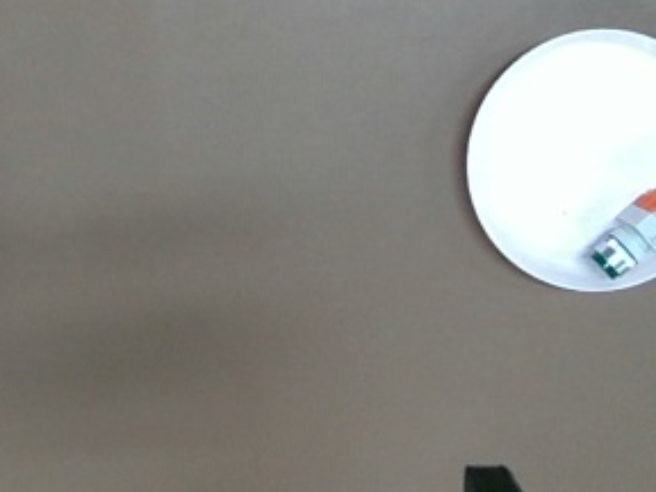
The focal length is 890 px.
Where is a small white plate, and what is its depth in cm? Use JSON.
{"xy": [604, 115], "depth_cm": 62.2}
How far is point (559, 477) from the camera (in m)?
0.659
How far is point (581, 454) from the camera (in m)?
0.656
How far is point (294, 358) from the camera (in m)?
0.656
